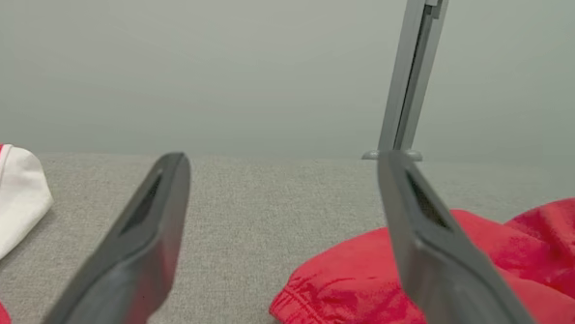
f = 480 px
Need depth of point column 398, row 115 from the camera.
0.784 m
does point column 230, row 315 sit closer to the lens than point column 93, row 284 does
no
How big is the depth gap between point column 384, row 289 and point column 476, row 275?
0.173 m
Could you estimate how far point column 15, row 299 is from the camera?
0.283 m
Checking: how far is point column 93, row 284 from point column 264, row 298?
0.238 m
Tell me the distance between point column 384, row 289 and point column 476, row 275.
0.180 m
